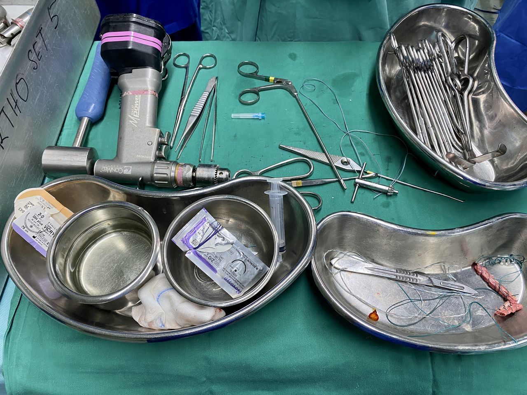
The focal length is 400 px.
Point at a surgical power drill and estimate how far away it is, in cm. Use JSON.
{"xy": [137, 116], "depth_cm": 46.6}
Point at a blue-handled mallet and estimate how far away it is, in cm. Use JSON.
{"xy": [86, 117], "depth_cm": 49.3}
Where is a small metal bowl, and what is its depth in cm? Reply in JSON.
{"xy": [237, 225], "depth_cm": 43.1}
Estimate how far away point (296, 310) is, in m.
0.397
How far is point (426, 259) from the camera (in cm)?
43.9
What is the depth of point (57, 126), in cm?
50.1
